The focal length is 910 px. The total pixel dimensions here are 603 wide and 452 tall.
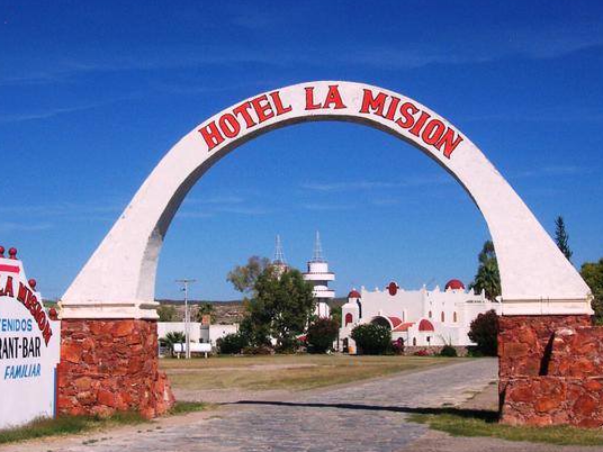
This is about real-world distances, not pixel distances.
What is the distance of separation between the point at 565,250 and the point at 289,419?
61606 mm

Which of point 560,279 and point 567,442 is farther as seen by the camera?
point 560,279

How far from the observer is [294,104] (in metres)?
16.2

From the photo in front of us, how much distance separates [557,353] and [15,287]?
876cm

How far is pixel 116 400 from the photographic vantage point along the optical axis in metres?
16.0

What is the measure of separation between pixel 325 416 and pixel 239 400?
4.98 meters

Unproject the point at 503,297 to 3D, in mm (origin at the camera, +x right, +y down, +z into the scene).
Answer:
(3315, 1176, 15081)

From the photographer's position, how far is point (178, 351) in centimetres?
7103

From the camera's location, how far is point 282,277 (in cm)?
7748

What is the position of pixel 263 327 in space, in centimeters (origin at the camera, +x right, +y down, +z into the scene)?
(-319, 859, 7631)

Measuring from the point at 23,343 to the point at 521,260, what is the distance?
8.30m

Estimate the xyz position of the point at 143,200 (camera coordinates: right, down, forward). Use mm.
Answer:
(-2888, -463, 16443)

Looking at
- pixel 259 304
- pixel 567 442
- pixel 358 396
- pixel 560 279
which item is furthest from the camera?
pixel 259 304

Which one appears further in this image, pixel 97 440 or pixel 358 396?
pixel 358 396

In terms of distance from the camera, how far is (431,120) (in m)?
15.8

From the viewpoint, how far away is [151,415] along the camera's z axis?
16187 mm

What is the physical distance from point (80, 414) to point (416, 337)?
6616cm

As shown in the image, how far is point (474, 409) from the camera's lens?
17.8m

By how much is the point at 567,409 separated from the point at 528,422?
0.63 meters

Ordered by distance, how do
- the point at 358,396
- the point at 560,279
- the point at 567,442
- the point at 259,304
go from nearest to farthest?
1. the point at 567,442
2. the point at 560,279
3. the point at 358,396
4. the point at 259,304

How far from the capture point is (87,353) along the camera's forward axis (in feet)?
53.0

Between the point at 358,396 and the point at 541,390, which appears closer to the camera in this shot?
the point at 541,390

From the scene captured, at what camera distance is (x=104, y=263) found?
16383mm
